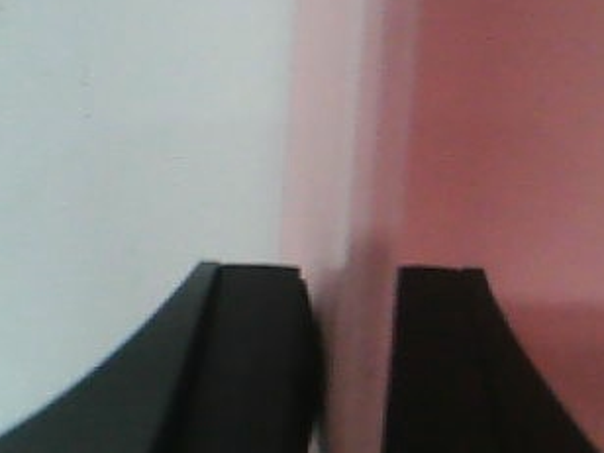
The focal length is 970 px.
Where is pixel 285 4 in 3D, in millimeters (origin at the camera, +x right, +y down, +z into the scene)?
(-3, -44, 188)

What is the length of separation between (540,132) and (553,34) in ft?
0.061

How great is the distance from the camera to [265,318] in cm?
10.3

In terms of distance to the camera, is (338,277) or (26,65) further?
(26,65)

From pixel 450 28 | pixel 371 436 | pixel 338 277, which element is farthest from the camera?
pixel 450 28

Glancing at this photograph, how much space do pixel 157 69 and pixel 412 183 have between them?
5.5 centimetres

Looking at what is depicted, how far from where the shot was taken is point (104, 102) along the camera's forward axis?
192mm

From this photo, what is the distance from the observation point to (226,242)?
0.204 meters

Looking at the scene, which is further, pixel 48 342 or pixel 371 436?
pixel 48 342

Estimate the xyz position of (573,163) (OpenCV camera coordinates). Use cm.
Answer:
(5.0, -1.2, 17.9)

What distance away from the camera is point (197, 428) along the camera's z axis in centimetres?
8.3

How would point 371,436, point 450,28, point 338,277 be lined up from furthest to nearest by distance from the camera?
point 450,28, point 338,277, point 371,436

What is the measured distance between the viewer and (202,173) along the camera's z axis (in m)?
0.199

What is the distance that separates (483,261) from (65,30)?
93 mm

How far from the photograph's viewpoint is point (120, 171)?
0.198 m

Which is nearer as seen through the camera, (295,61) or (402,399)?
(402,399)

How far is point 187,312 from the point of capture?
0.101 metres

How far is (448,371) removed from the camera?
0.092 meters

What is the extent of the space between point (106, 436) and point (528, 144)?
0.122 metres

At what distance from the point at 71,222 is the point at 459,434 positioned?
13.4 cm

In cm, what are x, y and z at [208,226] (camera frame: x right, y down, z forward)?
(-1.9, 0.0, 20.3)

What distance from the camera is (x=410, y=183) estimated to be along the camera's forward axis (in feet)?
0.625
